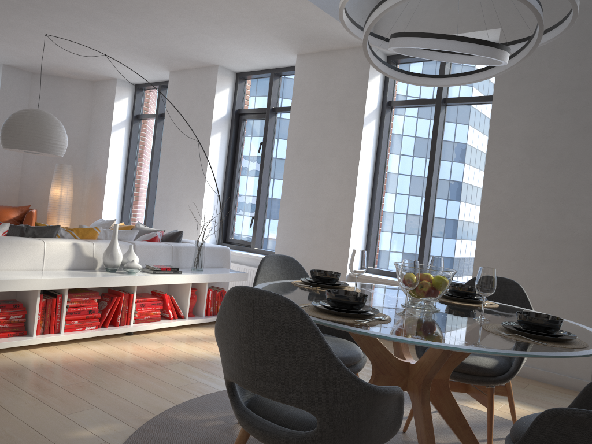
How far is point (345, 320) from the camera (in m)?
1.92
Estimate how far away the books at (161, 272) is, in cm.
456.9
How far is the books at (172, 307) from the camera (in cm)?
464.0
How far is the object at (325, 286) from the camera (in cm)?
264.9
